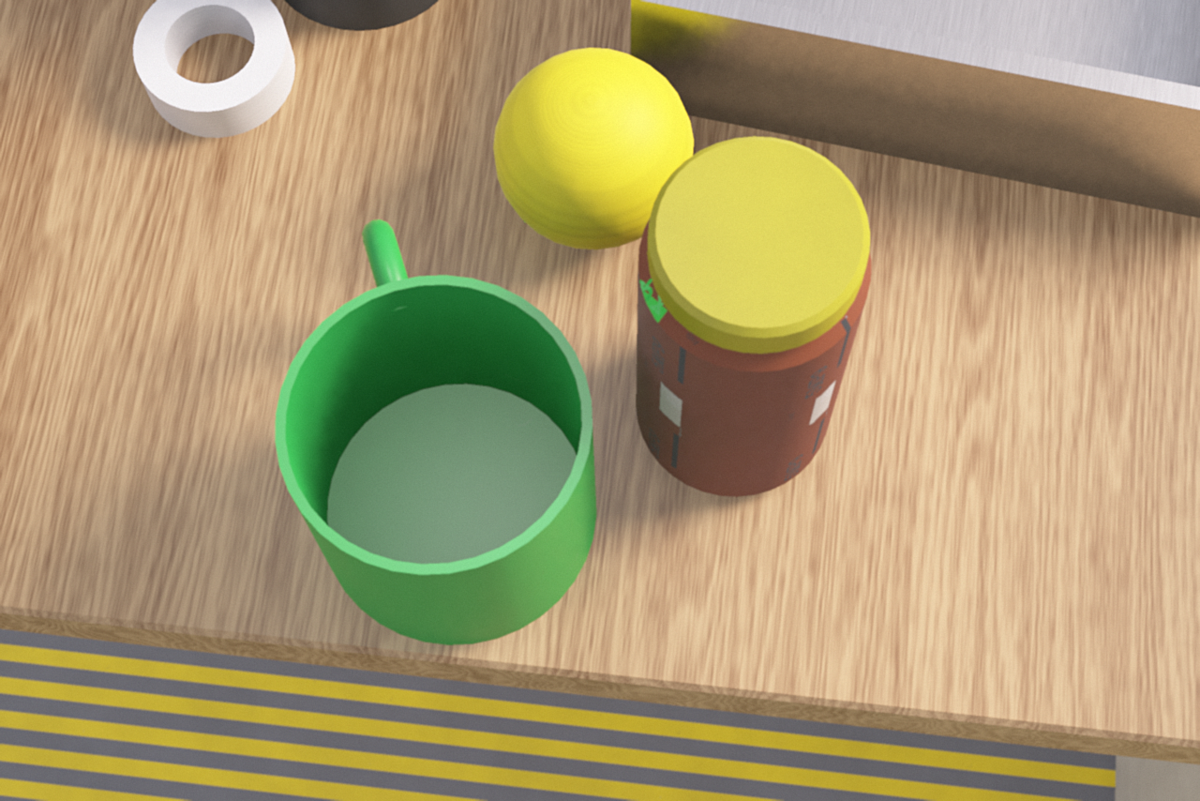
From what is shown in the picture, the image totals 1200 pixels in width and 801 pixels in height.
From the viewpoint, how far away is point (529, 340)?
22.55 inches

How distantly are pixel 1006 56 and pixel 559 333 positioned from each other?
0.574ft

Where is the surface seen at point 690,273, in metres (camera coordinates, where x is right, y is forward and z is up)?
(0.024, 0.500, 0.034)

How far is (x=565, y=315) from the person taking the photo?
64.6 centimetres

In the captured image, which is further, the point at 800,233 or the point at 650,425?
the point at 650,425

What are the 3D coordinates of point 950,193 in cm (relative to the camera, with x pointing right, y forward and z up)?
(12.3, 66.0, 7.2)

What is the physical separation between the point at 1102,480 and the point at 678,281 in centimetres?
19.9

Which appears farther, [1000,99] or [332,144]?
[332,144]

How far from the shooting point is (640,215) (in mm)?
613

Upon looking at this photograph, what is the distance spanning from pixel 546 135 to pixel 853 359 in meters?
0.131

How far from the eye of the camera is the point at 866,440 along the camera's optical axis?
62.9 centimetres

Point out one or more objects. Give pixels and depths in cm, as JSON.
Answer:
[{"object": "mug", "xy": [441, 452], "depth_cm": 62.5}]

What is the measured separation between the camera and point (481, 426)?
0.628 m

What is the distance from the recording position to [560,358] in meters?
0.558

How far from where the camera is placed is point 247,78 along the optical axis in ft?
2.159

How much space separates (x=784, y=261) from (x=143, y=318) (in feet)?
0.829

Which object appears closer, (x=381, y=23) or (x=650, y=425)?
(x=650, y=425)

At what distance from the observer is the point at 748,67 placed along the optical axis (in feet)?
2.075
